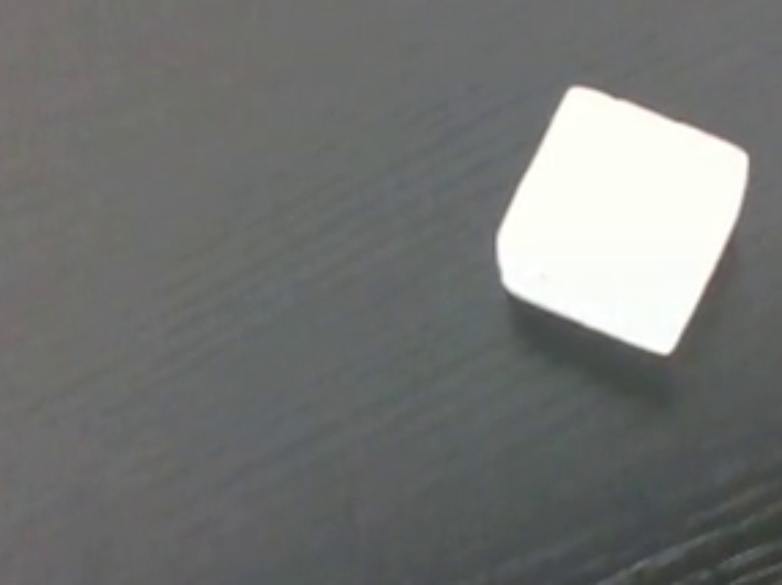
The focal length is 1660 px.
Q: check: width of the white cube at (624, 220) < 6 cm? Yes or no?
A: yes
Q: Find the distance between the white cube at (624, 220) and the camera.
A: 31.0 cm
